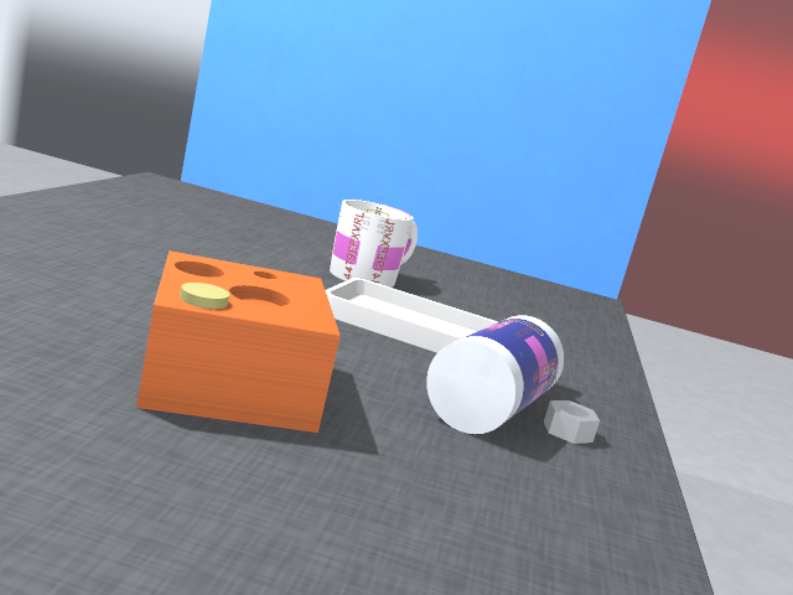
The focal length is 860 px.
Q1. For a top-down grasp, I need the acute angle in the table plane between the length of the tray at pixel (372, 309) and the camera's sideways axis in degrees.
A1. 19

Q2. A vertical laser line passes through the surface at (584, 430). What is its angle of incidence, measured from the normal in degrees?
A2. 89

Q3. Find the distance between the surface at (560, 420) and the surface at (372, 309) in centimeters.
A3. 20.0

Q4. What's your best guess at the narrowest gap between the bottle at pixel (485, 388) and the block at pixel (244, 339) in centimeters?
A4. 7.2

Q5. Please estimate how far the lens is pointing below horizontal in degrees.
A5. 15

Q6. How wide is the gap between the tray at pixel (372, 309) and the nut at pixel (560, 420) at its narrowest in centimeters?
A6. 10.2

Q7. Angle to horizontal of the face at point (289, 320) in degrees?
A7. 1

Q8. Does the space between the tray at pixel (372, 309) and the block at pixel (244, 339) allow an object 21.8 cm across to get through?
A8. No

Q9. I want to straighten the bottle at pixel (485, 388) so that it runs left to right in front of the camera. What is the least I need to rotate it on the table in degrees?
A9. 62

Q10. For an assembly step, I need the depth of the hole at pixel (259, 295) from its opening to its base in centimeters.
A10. 0.8

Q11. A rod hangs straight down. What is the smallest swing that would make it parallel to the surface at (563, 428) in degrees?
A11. 0

